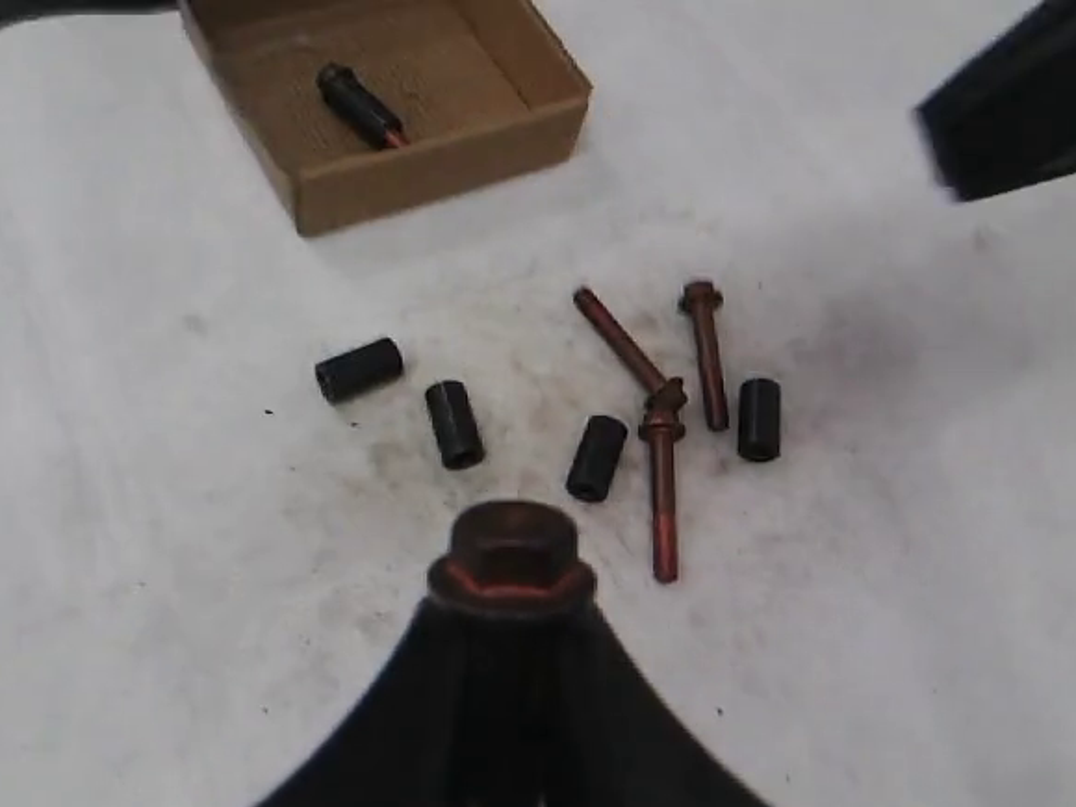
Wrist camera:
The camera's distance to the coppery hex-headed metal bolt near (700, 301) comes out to 44.9 cm.
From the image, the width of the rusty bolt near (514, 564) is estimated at 1.7 cm.
